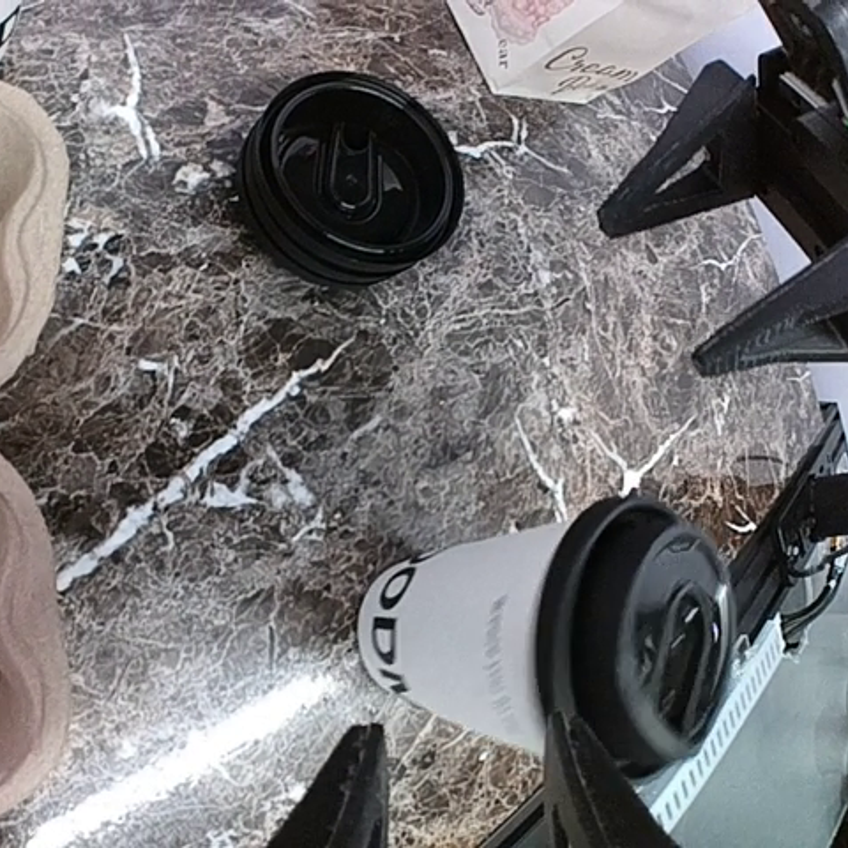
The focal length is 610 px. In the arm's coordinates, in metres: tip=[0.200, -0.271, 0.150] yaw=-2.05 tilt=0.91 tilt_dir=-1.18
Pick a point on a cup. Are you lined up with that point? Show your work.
Cup: pixel (599, 617)
Going straight down, the gripper lands at: (220, 650)
Gap right in the image ≈ 0.057 m
Gap up in the image ≈ 0.017 m
Image right, in the arm's axes = (cos(yaw), sin(yaw)) = (cos(-2.05), sin(-2.05)) = (-0.461, -0.887)
Image up, in the arm's axes = (-sin(yaw), cos(yaw)) = (0.887, -0.461)
Move = gap right · image right + gap up · image up = 0.057 · (-0.461, -0.887) + 0.017 · (0.887, -0.461) = (-0.011, -0.058) m
Goal = tip + move = (0.200, -0.271) + (-0.011, -0.058) = (0.189, -0.329) m
Distance to move = √((-0.011)² + (-0.058)²) = 0.059 m
Lined up (within 0.02 m)? 0.059 ≥ 0.02, so no
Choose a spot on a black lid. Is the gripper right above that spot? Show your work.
Black lid: pixel (352, 181)
Going straight down, the gripper lands at: (220, 650)
Gap right in the image ≈ 0.031 m
Gap up in the image ≈ 0.184 m
Image right, in the arm's axes = (cos(yaw), sin(yaw)) = (cos(-2.05), sin(-2.05)) = (-0.461, -0.887)
Image up, in the arm's axes = (-sin(yaw), cos(yaw)) = (0.887, -0.461)
Move = gap right · image right + gap up · image up = 0.031 · (-0.461, -0.887) + 0.184 · (0.887, -0.461) = (0.149, -0.112) m
Goal = tip + move = (0.200, -0.271) + (0.149, -0.112) = (0.349, -0.383) m
Distance to move = √(0.149² + (-0.112)²) = 0.186 m
Lined up (within 0.02 m)? 0.186 ≥ 0.02, so no
